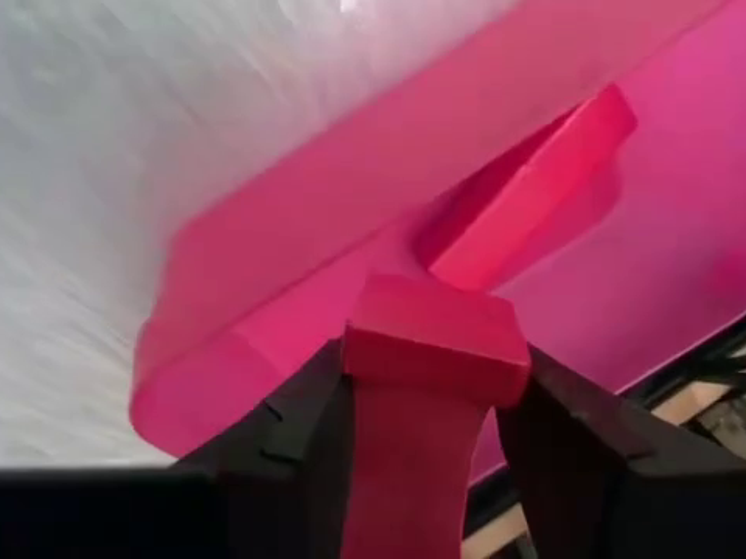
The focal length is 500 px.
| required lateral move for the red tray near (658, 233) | right |
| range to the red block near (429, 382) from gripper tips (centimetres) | 2.5 |
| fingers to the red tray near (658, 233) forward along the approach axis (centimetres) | 10.7 |
